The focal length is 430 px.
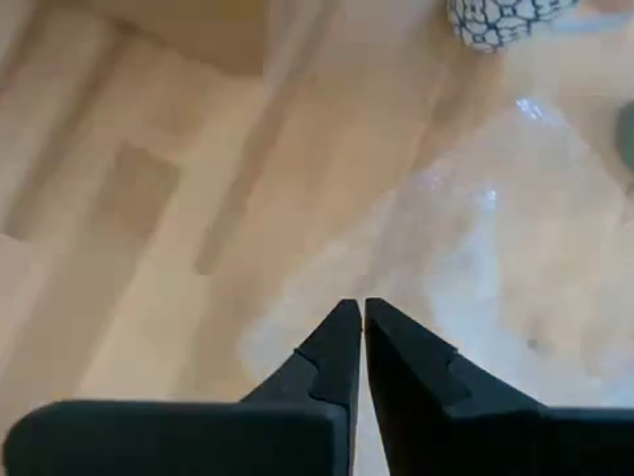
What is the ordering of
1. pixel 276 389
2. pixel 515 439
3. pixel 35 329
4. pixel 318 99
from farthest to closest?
pixel 318 99 > pixel 35 329 > pixel 276 389 > pixel 515 439

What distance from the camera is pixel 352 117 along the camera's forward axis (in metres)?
0.289

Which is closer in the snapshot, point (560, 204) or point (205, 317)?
point (205, 317)

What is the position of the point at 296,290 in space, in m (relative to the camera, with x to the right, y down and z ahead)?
(-0.013, 0.033, 0.268)

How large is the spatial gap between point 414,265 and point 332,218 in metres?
0.064

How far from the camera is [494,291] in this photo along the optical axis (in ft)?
0.979

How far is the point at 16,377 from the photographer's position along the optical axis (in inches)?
9.00

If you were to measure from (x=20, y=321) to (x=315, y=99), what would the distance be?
221 millimetres

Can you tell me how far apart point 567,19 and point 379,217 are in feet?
0.749

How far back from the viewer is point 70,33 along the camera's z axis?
10.07 inches

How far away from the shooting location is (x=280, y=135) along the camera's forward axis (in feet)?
0.908

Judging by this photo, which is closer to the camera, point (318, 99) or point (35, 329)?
point (35, 329)

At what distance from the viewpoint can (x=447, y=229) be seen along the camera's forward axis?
0.296 metres

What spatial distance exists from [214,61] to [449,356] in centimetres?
25.6

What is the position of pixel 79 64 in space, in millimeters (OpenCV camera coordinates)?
(-143, -105, 255)

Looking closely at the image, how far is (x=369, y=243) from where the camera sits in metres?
0.282

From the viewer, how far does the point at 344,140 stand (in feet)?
0.938

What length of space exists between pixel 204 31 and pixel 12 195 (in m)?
0.145

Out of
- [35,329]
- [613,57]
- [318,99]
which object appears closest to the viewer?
[35,329]

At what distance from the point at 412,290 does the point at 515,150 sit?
0.433 ft

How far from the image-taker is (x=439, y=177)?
11.76 inches

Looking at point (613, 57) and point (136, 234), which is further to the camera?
point (613, 57)

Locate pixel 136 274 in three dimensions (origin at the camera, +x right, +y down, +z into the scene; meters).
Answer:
(-0.106, 0.021, 0.248)
